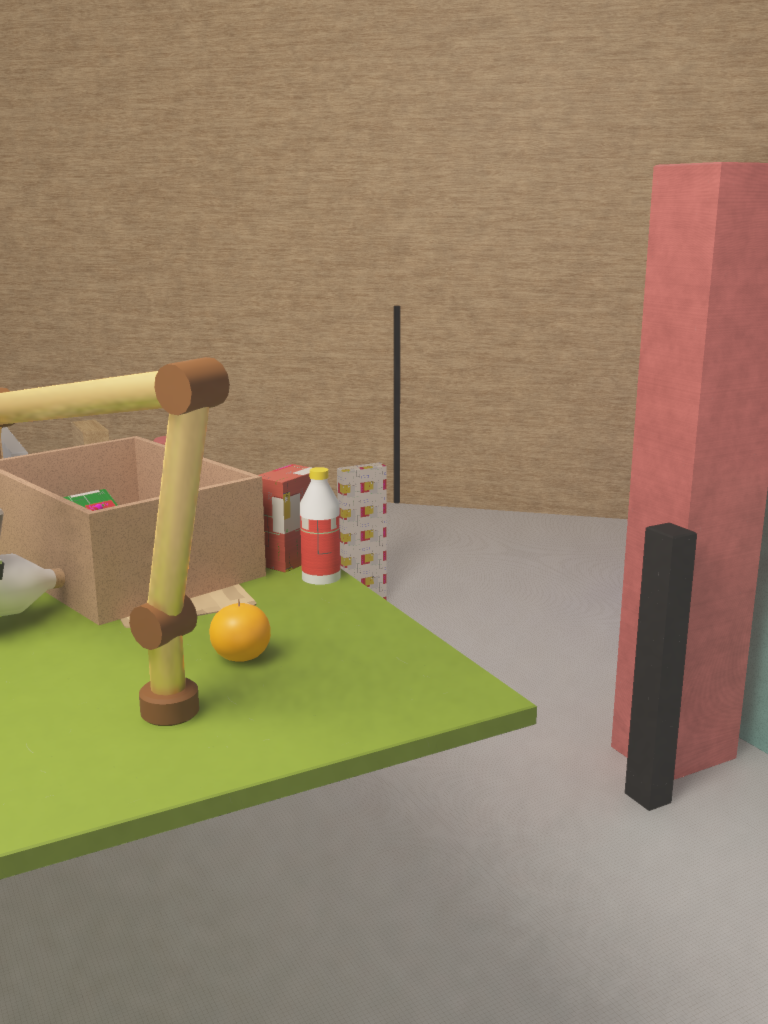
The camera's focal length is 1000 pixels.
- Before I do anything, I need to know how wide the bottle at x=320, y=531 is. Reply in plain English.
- Around 0.06 m, I'd say.
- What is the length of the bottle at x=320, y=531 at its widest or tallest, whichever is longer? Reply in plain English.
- Maybe 0.19 m.
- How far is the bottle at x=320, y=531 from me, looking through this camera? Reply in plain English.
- 1.60 m from the camera.
